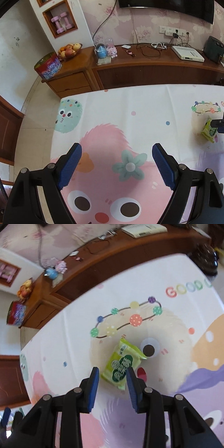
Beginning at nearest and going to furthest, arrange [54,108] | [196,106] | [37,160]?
[196,106] < [37,160] < [54,108]

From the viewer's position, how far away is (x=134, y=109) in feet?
0.89

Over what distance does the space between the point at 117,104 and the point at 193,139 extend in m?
0.22

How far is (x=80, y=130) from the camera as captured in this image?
272 millimetres

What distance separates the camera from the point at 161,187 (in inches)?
6.45

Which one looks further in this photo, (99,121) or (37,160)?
(37,160)

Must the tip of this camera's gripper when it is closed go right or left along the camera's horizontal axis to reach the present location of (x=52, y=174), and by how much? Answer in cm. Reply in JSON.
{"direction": "left", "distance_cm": 5.1}

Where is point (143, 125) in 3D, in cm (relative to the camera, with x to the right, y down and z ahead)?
(7.5, 3.1, 24.5)

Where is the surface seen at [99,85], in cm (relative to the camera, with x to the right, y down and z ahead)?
(-12.9, -28.2, 109.4)

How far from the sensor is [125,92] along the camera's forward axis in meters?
0.30

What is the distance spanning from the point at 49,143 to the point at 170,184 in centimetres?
129.0

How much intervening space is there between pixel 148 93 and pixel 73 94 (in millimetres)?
918

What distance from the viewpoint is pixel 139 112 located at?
263 millimetres

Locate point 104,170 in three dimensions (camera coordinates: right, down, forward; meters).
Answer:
(-0.018, 0.131, 0.210)

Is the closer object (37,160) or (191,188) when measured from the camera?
(191,188)

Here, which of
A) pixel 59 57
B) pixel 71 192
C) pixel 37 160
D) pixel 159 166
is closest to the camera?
pixel 159 166

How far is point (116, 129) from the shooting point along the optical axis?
25.4 centimetres

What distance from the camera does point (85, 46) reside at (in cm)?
96.2

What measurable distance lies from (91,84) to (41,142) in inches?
36.94

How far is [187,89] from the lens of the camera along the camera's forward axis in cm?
26.7

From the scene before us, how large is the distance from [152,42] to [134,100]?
1121 mm

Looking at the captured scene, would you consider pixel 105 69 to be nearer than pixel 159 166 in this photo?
No

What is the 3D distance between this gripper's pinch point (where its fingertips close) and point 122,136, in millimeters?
116

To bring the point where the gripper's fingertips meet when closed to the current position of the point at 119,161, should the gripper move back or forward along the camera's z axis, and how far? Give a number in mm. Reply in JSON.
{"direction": "forward", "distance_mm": 87}

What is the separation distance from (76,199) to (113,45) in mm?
1185

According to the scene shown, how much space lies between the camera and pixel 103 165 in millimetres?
216

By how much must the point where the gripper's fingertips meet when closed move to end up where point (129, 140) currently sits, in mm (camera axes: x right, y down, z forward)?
(34, 24, 106)
